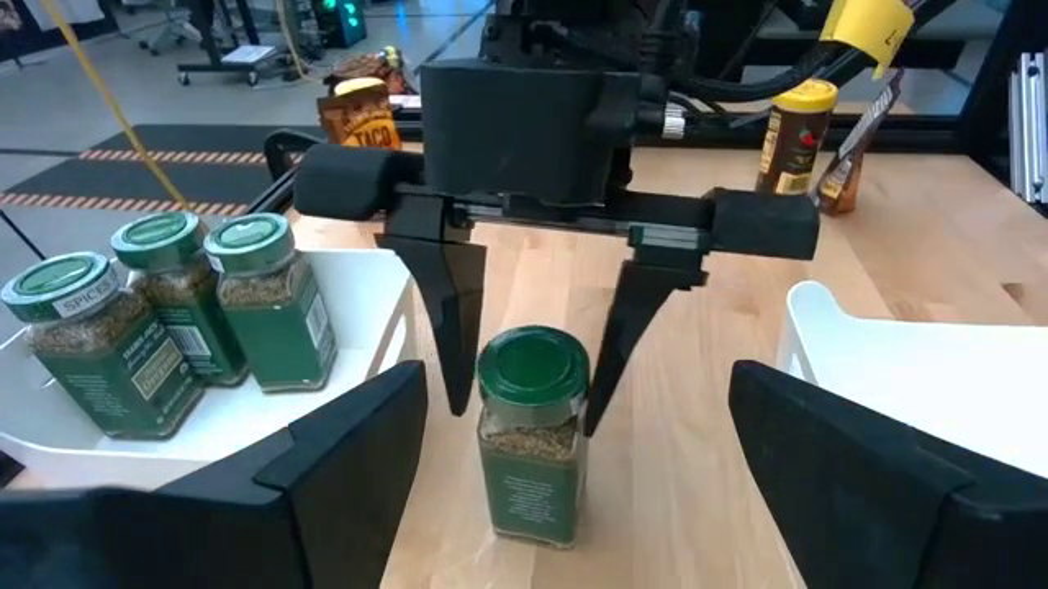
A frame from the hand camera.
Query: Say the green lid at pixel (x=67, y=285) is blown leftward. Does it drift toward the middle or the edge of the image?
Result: the edge
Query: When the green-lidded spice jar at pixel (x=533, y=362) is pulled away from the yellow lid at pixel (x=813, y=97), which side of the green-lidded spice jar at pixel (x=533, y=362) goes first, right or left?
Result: left
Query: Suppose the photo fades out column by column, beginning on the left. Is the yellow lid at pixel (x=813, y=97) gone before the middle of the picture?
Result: no
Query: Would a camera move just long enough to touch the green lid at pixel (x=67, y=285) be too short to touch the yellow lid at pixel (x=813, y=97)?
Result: yes
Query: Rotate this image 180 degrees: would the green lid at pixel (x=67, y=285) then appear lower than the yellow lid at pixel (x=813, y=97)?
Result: no
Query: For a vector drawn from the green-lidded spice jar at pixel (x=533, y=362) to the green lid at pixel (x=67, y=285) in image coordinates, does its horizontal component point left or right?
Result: left
